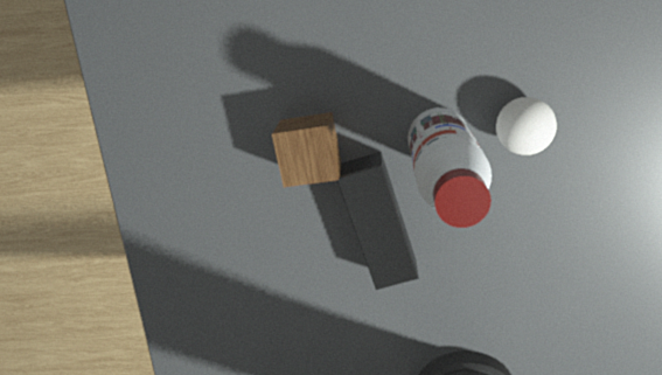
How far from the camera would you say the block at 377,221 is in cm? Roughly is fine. 42 centimetres
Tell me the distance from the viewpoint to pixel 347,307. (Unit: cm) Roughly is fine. 49 centimetres
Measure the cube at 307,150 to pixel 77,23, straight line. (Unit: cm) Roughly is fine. 19 centimetres
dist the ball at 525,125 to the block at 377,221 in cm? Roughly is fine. 12 centimetres
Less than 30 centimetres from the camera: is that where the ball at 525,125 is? no
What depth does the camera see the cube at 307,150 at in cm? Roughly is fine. 40 centimetres
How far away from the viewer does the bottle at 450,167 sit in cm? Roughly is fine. 32 centimetres
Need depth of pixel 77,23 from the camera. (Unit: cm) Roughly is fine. 42 centimetres
